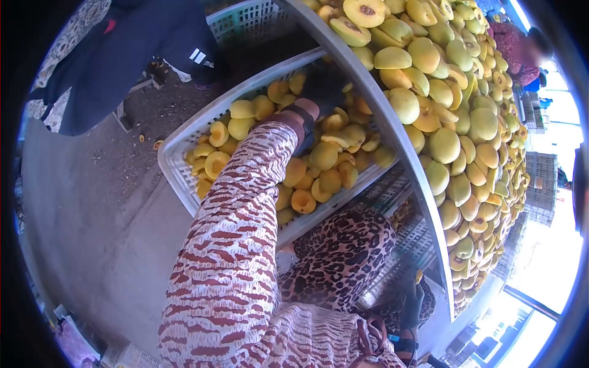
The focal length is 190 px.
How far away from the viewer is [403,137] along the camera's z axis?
252mm

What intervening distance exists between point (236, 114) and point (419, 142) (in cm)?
37.5

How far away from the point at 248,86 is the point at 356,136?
270 millimetres

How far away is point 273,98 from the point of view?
0.402 meters

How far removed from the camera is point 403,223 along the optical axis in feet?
2.737

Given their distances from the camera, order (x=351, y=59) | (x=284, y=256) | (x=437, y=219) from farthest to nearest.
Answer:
(x=284, y=256) > (x=437, y=219) > (x=351, y=59)

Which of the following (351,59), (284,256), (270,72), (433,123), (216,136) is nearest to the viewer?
(351,59)

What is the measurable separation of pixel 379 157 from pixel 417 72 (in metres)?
0.256

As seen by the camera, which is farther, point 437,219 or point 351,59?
point 437,219

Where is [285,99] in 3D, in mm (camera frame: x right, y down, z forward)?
(-37, -228, 435)

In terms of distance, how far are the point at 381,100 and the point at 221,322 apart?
1.015ft

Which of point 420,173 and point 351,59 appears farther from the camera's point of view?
point 420,173

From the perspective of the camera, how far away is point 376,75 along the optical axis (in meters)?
0.260

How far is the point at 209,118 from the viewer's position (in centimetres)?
37.4

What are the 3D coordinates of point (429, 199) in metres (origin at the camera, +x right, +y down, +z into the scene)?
(0.235, 0.017, 0.285)

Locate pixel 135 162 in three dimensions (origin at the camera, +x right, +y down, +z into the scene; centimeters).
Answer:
(-65.6, -11.0, 52.9)

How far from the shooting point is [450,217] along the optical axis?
12.05 inches

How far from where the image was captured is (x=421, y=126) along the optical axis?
0.872 ft

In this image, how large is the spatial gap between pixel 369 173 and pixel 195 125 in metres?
0.435

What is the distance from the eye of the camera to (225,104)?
0.367m

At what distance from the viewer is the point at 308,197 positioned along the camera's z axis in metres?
0.469

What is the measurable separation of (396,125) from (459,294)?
2.152 feet
